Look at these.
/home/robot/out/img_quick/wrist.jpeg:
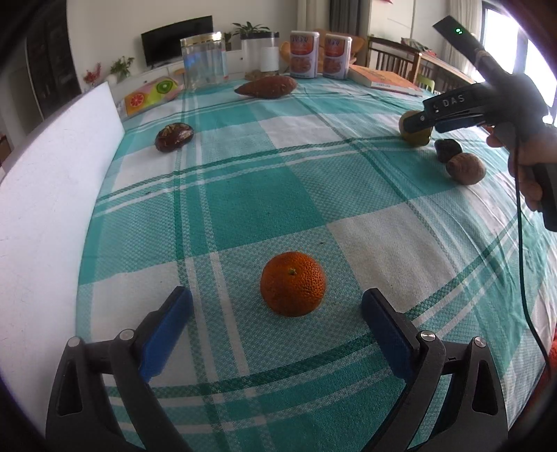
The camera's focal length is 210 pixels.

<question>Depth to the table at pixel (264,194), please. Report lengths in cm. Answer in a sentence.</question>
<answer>The image puts the table at pixel (264,194) at a depth of 16.1 cm.</answer>
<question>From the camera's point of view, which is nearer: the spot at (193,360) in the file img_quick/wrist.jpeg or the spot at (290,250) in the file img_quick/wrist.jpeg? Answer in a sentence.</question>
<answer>In the comparison between the spot at (193,360) in the file img_quick/wrist.jpeg and the spot at (290,250) in the file img_quick/wrist.jpeg, the closer to the camera is the spot at (193,360) in the file img_quick/wrist.jpeg.</answer>
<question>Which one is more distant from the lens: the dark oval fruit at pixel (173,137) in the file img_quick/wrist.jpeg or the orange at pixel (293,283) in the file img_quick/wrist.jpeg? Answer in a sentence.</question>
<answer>Seen from the camera, of the dark oval fruit at pixel (173,137) in the file img_quick/wrist.jpeg and the orange at pixel (293,283) in the file img_quick/wrist.jpeg the further one is the dark oval fruit.</answer>
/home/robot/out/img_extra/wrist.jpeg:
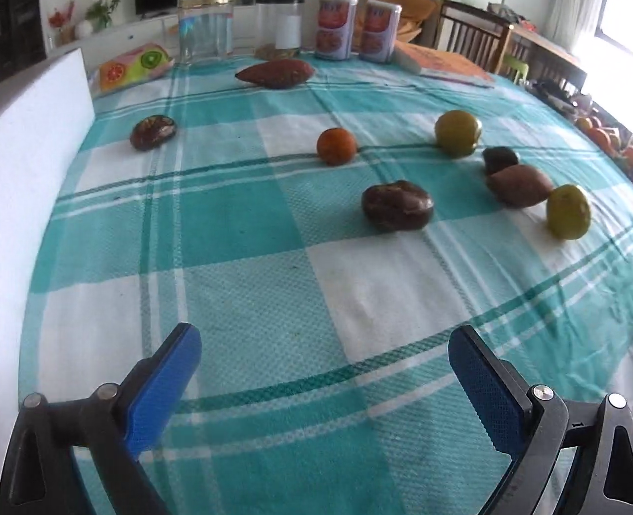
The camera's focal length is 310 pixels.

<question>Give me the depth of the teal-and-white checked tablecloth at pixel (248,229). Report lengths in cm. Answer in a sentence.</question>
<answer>From the lens, the teal-and-white checked tablecloth at pixel (248,229) is about 19.0 cm away.</answer>
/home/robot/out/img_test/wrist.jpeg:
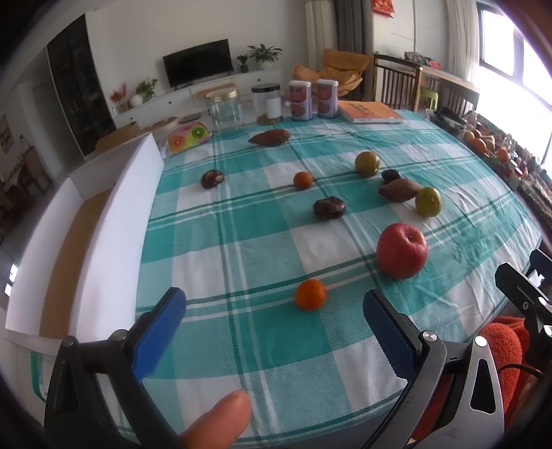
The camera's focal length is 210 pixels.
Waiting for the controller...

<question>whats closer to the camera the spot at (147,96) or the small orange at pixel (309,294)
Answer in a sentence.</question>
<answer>Of the small orange at pixel (309,294) and the spot at (147,96), the one nearer the lens is the small orange at pixel (309,294).</answer>
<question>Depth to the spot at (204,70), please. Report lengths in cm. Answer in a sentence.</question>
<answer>The depth of the spot at (204,70) is 208.5 cm.</answer>
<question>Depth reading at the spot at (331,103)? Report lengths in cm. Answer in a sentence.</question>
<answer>The spot at (331,103) sits 54.2 cm from the camera.</answer>
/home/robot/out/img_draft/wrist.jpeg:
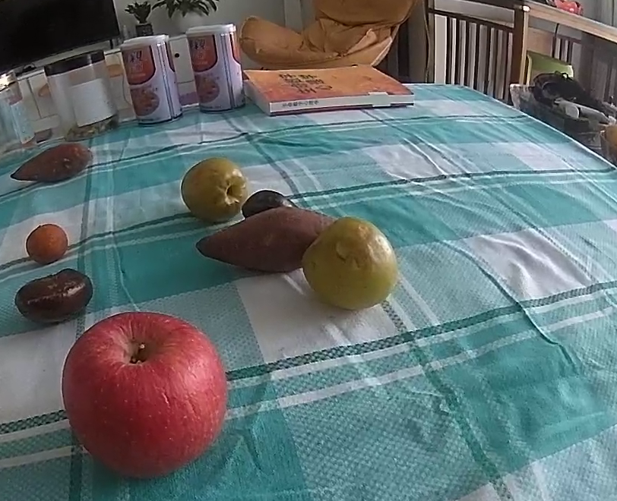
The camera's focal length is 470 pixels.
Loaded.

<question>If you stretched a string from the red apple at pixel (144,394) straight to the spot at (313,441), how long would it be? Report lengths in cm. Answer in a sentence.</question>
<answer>The red apple at pixel (144,394) and the spot at (313,441) are 7.9 cm apart.</answer>
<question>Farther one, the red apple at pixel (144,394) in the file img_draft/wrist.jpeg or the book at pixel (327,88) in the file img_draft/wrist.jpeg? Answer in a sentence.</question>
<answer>Comparing the book at pixel (327,88) in the file img_draft/wrist.jpeg and the red apple at pixel (144,394) in the file img_draft/wrist.jpeg, the more distant object is the book.</answer>
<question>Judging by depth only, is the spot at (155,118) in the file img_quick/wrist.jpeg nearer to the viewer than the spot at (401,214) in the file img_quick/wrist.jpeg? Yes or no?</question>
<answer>no</answer>
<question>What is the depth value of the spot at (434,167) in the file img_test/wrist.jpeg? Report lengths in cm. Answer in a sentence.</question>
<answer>The distance between the lens and the spot at (434,167) in the file img_test/wrist.jpeg is 38.6 cm.</answer>
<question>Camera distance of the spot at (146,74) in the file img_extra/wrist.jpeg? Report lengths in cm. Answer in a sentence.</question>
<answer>Measured from the camera, the spot at (146,74) in the file img_extra/wrist.jpeg is 33.8 cm away.</answer>
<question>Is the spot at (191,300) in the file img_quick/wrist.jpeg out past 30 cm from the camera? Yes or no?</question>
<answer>no</answer>
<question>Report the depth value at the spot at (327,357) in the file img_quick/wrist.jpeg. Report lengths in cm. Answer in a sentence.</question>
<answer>Seen from the camera, the spot at (327,357) in the file img_quick/wrist.jpeg lies at a depth of 9.3 cm.</answer>
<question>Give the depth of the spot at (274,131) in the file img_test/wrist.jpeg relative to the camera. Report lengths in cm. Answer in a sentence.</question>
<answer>From where the picture was taken, the spot at (274,131) in the file img_test/wrist.jpeg is about 45.6 cm away.</answer>
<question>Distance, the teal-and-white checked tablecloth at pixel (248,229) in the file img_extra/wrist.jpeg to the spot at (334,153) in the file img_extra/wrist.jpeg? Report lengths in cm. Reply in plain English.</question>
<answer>Straight-line distance, the teal-and-white checked tablecloth at pixel (248,229) in the file img_extra/wrist.jpeg to the spot at (334,153) in the file img_extra/wrist.jpeg: 9.6 cm.</answer>
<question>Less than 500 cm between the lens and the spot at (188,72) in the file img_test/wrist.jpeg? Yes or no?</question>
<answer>yes</answer>
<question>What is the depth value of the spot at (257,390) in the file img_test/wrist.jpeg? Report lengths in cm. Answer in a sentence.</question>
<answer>The depth at the spot at (257,390) in the file img_test/wrist.jpeg is 17.1 cm.</answer>
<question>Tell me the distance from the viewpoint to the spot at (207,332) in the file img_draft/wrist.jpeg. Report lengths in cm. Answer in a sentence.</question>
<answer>The spot at (207,332) in the file img_draft/wrist.jpeg sits 24.8 cm from the camera.</answer>
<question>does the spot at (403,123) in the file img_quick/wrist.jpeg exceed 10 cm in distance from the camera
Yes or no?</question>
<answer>yes</answer>
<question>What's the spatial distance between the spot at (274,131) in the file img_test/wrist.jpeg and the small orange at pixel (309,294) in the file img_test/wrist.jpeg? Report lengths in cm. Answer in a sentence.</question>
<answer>Going straight from the spot at (274,131) in the file img_test/wrist.jpeg to the small orange at pixel (309,294) in the file img_test/wrist.jpeg covers 38.0 cm.</answer>
